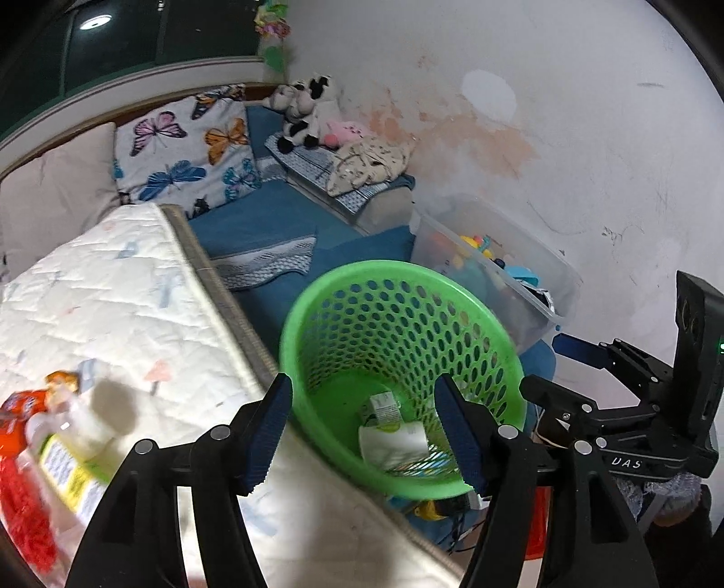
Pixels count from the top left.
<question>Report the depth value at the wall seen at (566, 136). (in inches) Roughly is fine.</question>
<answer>It's 19 in away.</answer>
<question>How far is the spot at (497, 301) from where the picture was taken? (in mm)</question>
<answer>Looks like 560 mm.</answer>
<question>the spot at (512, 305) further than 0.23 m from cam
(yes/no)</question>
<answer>yes</answer>
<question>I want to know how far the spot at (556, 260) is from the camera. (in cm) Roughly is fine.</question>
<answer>66 cm.</answer>
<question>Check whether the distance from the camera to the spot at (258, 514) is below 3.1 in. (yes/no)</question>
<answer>no</answer>
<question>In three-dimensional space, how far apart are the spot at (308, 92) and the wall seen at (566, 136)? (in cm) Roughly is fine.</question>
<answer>Estimated: 97 cm.</answer>
